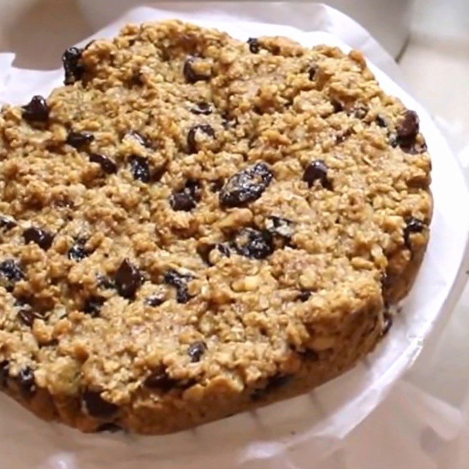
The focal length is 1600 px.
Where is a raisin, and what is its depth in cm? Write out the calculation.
Location: (246, 185)
Edges: (220, 203), (270, 169)
Size in the image = sqrt((270 - 220)**2 + (203 - 169)**2) = 60 px
Actual size ~ 1.7 cm
Depth = focal length * actual size / size in the image = 1600 * 1.7 / 60 = 45.3 cm
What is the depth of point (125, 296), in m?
0.436
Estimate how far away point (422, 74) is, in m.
0.583
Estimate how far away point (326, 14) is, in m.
0.521
